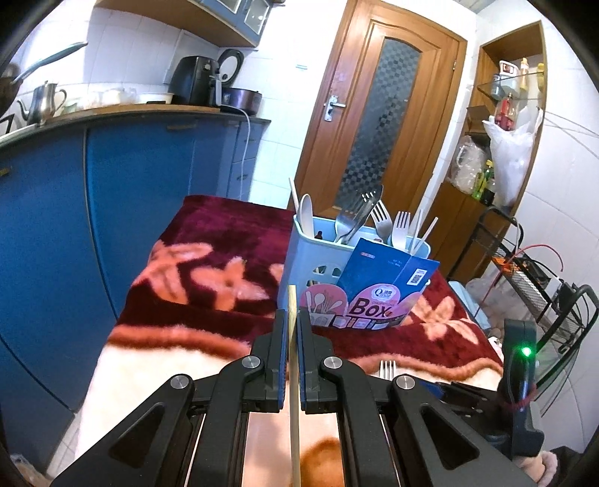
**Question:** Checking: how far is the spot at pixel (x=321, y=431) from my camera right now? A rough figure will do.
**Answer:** Approx. 16 centimetres.

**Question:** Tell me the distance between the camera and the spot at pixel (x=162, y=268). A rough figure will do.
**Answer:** Approx. 27 centimetres.

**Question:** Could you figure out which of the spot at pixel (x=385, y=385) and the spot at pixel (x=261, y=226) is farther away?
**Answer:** The spot at pixel (x=261, y=226).

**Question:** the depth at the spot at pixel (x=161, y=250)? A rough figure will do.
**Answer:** Approx. 30 centimetres.

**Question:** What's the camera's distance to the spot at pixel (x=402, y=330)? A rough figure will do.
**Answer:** Approx. 29 centimetres.

